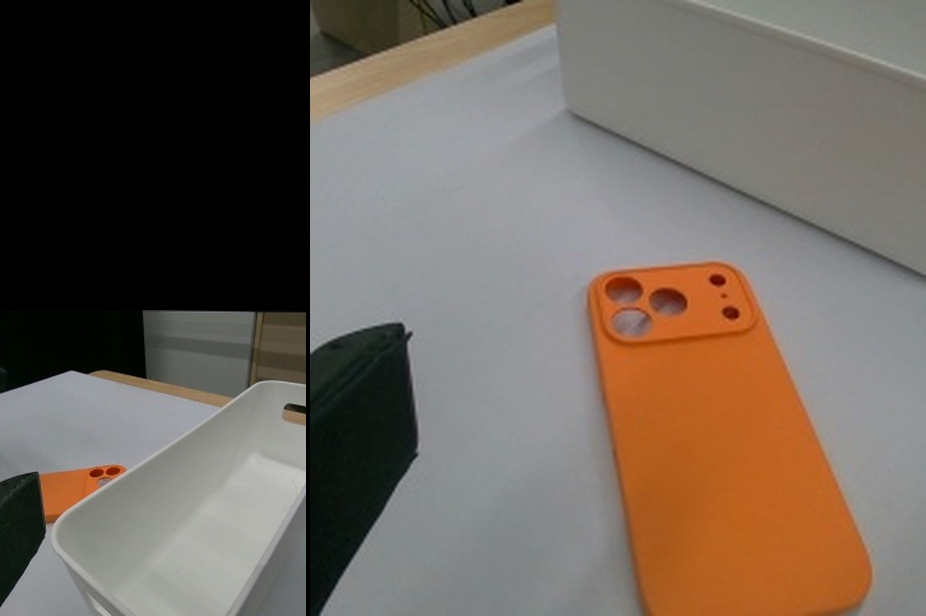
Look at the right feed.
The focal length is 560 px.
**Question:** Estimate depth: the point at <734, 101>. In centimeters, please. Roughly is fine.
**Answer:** 27 cm

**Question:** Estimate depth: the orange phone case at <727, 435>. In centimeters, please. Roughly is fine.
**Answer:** 20 cm

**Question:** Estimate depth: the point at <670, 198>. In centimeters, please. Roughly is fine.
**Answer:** 31 cm

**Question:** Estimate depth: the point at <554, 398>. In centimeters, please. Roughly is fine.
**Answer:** 22 cm

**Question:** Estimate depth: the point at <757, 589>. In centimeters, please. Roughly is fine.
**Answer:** 17 cm

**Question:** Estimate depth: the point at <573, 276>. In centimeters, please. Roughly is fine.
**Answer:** 27 cm

